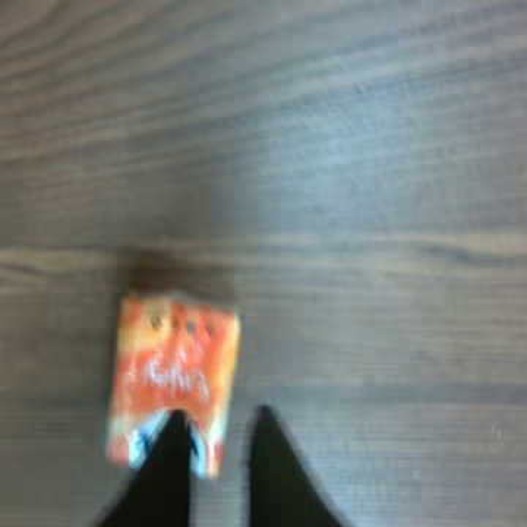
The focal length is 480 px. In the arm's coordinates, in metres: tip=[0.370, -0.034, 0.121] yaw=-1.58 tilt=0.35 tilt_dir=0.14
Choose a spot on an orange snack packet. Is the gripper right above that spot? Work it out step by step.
Orange snack packet: pixel (179, 334)
Where the gripper would land: (222, 318)
Error right in the image ≈ -0.018 m
Error up in the image ≈ -0.007 m
Image right, in the arm's axes = (cos(yaw), sin(yaw)) = (cos(-1.58), sin(-1.58)) = (-0.009, -1.000)
Image up, in the arm's axes = (-sin(yaw), cos(yaw)) = (1.000, -0.009)
Move = error right · image right + error up · image up = -0.018 · (-0.009, -1.000) + (-0.007) · (1.000, -0.009) = (-0.007, 0.018) m
Goal = tip + move = (0.370, -0.034) + (-0.007, 0.018) = (0.363, -0.016) m
Distance to move = √((-0.007)² + 0.018²) = 0.019 m
Lined up (within 0.02 m)? 0.019 < 0.02, so yes
